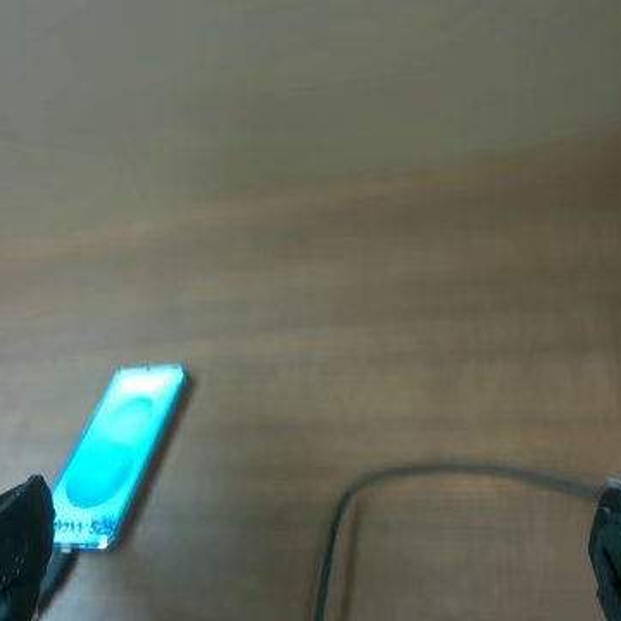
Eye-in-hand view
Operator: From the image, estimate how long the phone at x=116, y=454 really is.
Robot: ~14.8 centimeters.
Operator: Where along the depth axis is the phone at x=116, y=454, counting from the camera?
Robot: ~39.3 centimeters.
